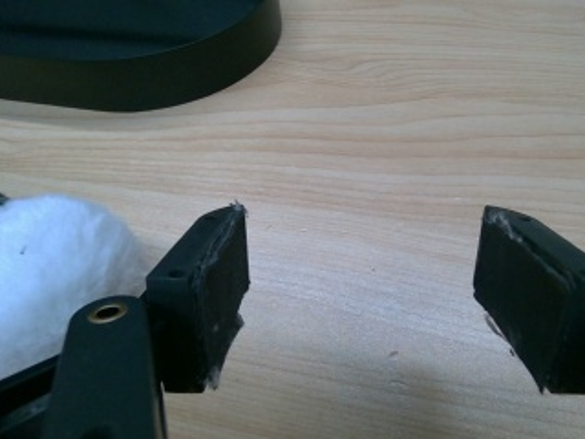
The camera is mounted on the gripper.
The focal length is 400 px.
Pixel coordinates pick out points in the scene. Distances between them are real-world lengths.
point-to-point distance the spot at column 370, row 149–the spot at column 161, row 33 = 16 cm.
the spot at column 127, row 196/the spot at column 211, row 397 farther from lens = The spot at column 127, row 196.
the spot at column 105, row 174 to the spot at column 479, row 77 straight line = 19 cm.
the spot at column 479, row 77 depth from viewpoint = 20 cm.
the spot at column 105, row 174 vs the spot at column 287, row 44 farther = The spot at column 287, row 44.
